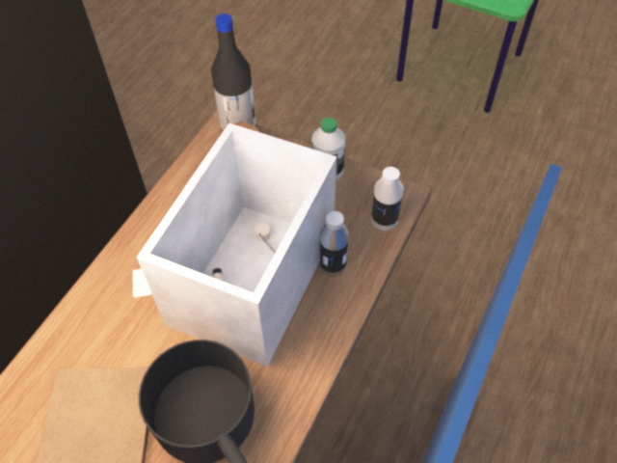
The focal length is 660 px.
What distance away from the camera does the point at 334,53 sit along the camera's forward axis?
2.820 metres

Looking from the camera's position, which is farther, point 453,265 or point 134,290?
point 453,265

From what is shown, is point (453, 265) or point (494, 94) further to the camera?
point (494, 94)

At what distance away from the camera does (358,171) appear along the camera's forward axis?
136.1 cm

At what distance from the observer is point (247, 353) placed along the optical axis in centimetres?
110.3

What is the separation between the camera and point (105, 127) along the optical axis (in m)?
1.655

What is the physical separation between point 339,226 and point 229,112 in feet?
1.225

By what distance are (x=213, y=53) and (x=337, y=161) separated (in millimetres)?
1714

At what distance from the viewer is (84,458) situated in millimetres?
1009

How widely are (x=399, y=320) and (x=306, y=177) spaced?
1048 mm

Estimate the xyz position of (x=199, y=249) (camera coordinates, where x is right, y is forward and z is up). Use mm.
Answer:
(-193, 1161, -31)

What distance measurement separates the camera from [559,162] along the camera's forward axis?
2.454 metres

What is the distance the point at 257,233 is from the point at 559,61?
2053mm

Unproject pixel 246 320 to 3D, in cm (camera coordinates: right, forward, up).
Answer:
(-9.4, 99.8, -13.5)

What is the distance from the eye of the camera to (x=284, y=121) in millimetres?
2592

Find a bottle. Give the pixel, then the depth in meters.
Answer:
(334, 245), 1.129 meters

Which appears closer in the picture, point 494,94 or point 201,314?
point 201,314

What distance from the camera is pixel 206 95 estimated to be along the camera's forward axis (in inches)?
105.57
